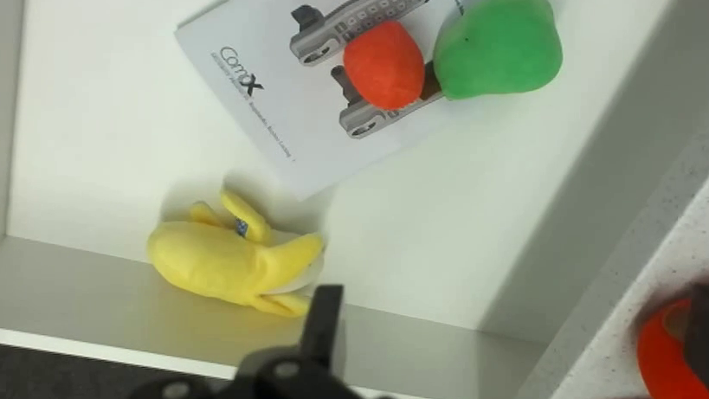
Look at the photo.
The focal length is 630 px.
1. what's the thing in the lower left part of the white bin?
it's a soft yellow plush that looks like a peeled banana.
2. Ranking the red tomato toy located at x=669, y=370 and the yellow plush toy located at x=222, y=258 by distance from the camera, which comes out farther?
the yellow plush toy
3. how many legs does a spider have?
eight legs
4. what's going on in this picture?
a white drawer or bin holds a yellow banana plush, a printed booklet, and a red and a green toy, with part of a dark gripper at the bottom.
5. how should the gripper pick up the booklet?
move the toys off, then lift an edge
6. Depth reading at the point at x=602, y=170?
around 48.1 cm
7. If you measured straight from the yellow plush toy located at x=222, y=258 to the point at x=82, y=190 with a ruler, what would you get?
around 10.8 cm
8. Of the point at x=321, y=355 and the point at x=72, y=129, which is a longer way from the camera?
the point at x=72, y=129
